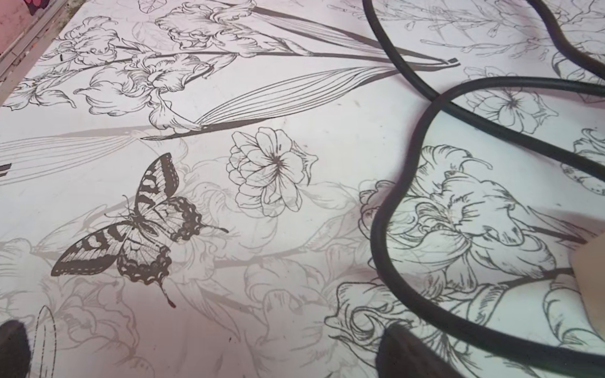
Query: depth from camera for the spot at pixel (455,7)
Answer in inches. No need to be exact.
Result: 14 in
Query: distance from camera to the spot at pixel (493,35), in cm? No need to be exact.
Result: 34 cm
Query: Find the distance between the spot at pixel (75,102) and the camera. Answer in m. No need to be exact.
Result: 0.22 m
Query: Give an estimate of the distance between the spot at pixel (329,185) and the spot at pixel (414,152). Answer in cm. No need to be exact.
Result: 6 cm
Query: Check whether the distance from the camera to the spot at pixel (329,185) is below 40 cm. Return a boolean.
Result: True
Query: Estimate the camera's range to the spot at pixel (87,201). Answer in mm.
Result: 185 mm
